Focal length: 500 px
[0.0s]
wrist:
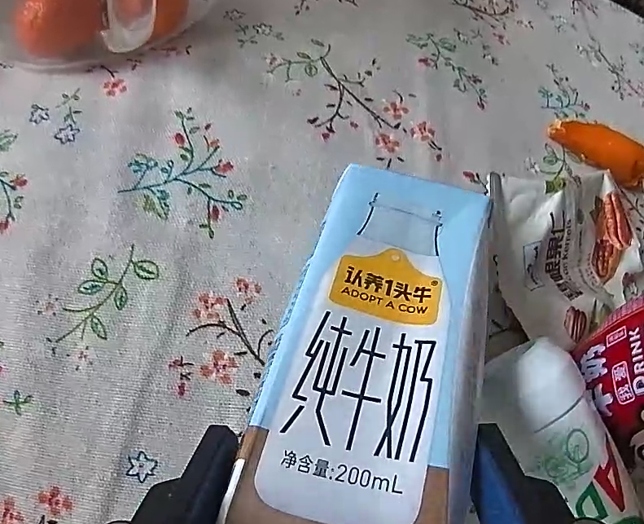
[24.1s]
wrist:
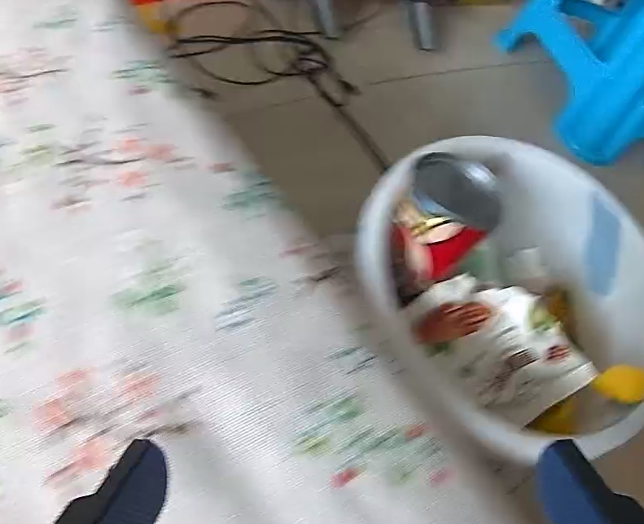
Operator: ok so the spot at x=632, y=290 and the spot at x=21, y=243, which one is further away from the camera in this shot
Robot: spot at x=632, y=290
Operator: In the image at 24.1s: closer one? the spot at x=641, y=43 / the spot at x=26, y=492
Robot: spot at x=26, y=492
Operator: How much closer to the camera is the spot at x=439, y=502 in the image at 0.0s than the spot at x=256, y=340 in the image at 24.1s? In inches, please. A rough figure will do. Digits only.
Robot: 3
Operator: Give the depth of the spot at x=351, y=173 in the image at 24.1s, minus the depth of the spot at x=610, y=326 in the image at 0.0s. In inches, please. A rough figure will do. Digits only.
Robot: 19
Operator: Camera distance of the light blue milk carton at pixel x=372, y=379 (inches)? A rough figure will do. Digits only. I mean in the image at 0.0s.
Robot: 4
